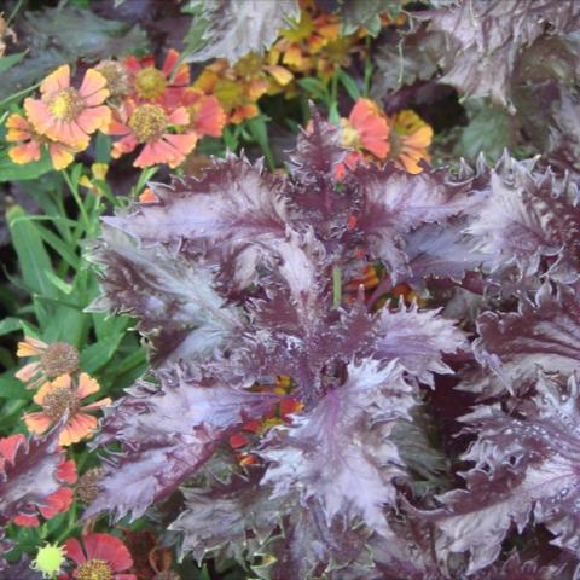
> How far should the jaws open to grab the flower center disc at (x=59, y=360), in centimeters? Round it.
2 centimeters.
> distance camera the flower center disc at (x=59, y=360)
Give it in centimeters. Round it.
76 centimeters.
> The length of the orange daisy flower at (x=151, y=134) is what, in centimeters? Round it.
5 centimeters.
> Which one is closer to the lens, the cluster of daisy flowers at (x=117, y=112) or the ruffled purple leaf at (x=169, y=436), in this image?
The ruffled purple leaf.
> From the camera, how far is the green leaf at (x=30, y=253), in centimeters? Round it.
85 centimeters.
